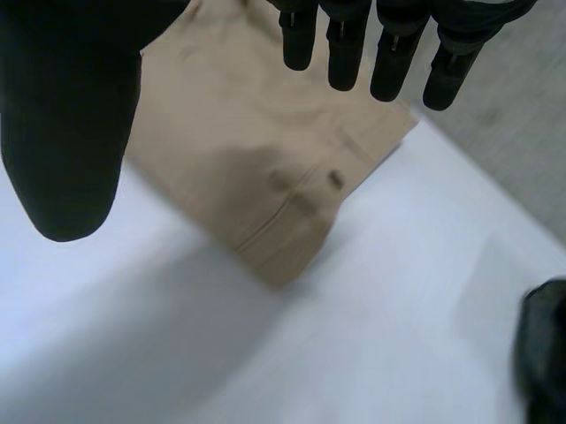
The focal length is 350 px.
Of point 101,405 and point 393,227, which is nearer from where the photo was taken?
point 101,405

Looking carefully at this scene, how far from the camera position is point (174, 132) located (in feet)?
0.888

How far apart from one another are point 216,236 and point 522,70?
55.7 cm

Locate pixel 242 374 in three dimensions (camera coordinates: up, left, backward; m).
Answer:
(-0.090, 0.020, -0.189)

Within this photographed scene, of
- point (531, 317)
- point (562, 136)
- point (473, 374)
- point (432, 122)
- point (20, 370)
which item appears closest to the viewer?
point (20, 370)

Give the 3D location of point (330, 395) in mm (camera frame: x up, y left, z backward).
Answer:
(-110, -30, -205)

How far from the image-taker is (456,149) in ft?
2.005

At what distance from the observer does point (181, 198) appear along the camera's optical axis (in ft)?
0.800

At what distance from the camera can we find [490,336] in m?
0.312

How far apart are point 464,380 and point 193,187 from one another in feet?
0.824

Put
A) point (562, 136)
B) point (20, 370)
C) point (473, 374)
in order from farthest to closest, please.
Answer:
point (562, 136) > point (473, 374) > point (20, 370)

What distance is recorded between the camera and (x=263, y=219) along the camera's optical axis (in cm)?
26.1

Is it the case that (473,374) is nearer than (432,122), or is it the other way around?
(473,374)

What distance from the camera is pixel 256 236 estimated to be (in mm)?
252

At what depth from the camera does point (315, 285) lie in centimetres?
25.3

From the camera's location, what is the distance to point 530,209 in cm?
57.7

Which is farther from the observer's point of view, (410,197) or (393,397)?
(410,197)

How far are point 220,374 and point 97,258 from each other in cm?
9.2

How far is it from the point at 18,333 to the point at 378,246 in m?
0.264

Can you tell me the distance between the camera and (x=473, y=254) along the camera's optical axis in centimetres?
39.2

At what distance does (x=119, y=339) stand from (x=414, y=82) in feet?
2.088

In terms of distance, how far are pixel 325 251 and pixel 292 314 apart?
0.069m

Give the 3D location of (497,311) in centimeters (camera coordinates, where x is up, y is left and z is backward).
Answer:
(-10.2, -21.6, -34.3)
